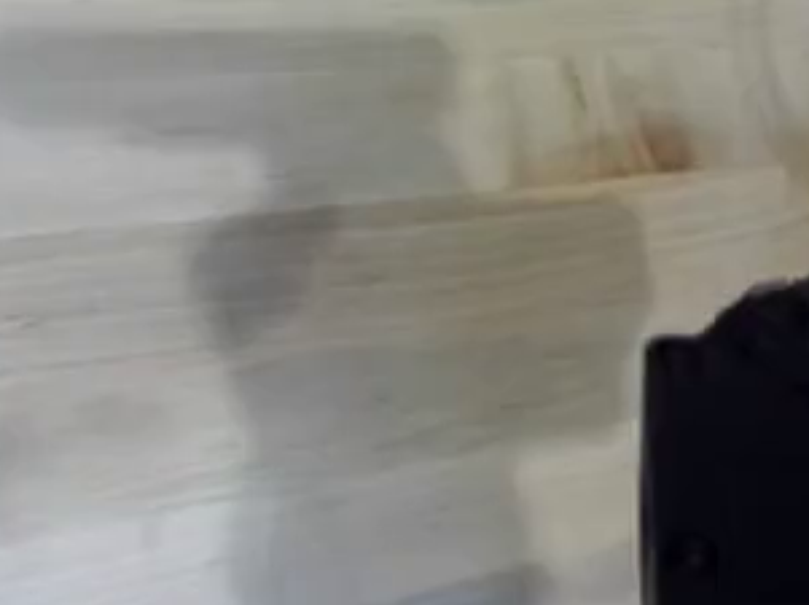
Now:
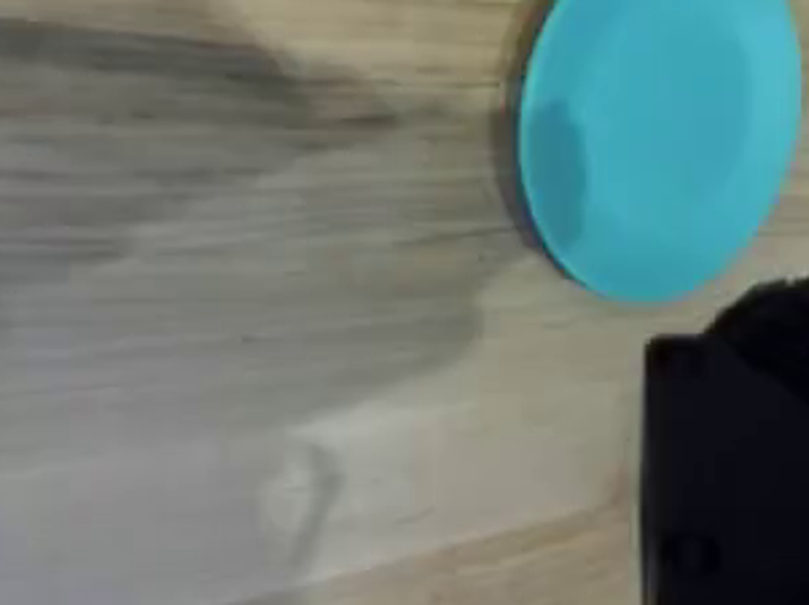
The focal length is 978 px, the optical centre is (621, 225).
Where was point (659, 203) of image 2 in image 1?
out of view
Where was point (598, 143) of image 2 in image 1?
out of view
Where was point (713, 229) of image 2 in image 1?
out of view
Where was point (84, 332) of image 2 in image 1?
out of view
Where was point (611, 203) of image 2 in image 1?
out of view
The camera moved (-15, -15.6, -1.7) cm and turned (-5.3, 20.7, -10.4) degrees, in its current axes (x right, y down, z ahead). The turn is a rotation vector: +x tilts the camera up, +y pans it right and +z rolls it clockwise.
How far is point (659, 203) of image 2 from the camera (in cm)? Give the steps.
In image 1: out of view, so can't triangulate
Depth ≈ 30.4 cm
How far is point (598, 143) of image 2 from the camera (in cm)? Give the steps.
In image 1: out of view, so can't triangulate
Depth ≈ 28.2 cm
